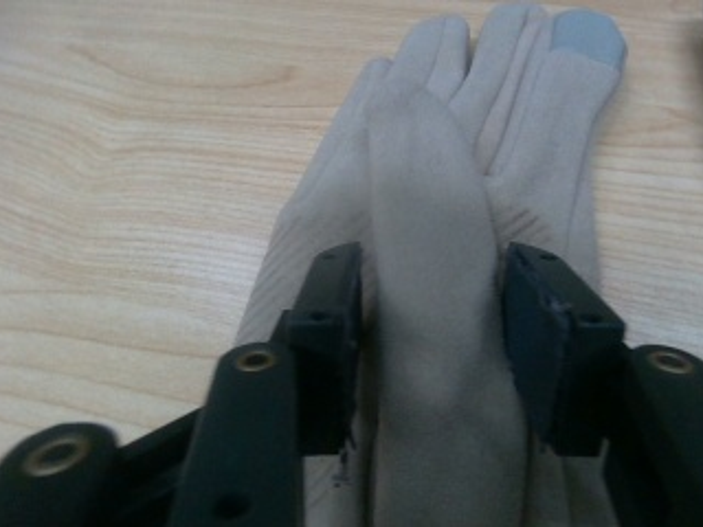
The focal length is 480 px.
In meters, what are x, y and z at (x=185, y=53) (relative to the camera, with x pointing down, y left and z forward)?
(-0.079, 0.062, 0.184)

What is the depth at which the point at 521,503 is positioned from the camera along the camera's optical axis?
0.264 ft

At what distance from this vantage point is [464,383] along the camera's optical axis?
0.09 m

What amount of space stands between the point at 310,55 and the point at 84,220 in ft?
0.31

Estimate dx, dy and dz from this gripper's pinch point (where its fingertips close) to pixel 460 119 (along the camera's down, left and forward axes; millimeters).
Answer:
(-48, -13, 17)

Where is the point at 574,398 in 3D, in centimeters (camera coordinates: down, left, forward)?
(2.1, -3.4, 7.0)

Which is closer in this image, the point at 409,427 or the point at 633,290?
the point at 409,427

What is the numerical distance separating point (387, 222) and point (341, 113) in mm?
56

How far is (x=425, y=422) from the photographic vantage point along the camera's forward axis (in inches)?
3.30

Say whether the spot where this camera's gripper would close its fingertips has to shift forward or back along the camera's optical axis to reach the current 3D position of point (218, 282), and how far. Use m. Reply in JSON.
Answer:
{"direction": "forward", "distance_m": 0.019}

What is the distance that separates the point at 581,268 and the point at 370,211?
0.162ft

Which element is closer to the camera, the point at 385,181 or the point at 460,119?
the point at 385,181

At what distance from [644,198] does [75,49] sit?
211 millimetres

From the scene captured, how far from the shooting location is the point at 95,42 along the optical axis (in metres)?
0.20

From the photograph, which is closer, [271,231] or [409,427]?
[409,427]

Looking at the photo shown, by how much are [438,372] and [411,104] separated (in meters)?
0.07

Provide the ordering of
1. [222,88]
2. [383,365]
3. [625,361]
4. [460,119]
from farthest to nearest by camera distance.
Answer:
1. [222,88]
2. [460,119]
3. [383,365]
4. [625,361]

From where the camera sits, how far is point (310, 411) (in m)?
0.07

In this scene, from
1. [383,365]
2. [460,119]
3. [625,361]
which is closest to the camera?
[625,361]

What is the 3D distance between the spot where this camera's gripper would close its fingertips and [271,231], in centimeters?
4.7

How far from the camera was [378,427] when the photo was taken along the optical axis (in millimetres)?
88

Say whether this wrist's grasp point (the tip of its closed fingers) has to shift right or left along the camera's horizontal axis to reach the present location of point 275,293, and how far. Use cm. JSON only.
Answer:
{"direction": "left", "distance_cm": 3.4}

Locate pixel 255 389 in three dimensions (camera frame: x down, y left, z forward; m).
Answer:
(0.017, 0.012, 0.064)

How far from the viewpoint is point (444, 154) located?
0.11m

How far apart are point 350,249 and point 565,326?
1.76 inches

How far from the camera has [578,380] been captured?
0.07m

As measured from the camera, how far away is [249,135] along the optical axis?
0.515ft
